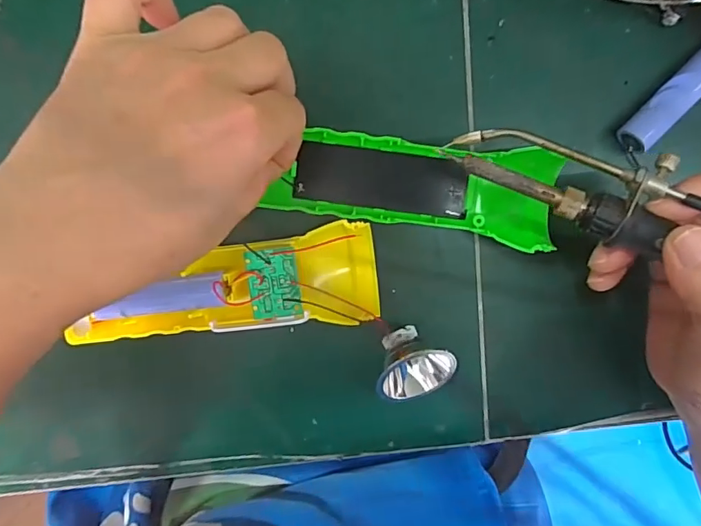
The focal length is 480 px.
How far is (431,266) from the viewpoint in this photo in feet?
0.883

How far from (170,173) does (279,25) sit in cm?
13.2

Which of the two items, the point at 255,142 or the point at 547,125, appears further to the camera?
the point at 547,125

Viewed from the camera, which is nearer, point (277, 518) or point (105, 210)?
point (105, 210)

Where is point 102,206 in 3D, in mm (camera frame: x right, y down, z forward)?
(-78, -18, 158)

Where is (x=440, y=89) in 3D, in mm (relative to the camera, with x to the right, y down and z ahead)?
(48, -92, 258)

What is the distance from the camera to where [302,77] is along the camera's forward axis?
0.261 meters

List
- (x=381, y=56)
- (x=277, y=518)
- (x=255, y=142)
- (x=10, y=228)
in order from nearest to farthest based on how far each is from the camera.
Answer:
(x=10, y=228), (x=255, y=142), (x=277, y=518), (x=381, y=56)

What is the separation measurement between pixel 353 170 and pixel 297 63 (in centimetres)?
6.9

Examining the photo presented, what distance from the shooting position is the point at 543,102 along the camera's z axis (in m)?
0.263

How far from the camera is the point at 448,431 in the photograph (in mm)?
282

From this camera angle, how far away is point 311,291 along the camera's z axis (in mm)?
244

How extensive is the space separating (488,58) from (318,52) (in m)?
0.090

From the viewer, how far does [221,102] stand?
0.173 metres

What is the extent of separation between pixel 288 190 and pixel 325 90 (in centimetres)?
5.9

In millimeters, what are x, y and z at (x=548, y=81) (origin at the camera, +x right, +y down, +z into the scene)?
(108, -99, 261)

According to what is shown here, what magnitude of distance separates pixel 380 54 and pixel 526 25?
7.8 centimetres

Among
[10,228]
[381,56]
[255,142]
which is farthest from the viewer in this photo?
[381,56]

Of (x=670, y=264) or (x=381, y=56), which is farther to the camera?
(x=381, y=56)

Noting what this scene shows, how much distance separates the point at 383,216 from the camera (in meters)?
0.247

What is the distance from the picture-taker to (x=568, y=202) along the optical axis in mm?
201

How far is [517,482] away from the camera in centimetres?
35.7

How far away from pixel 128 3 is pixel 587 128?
22.8 cm
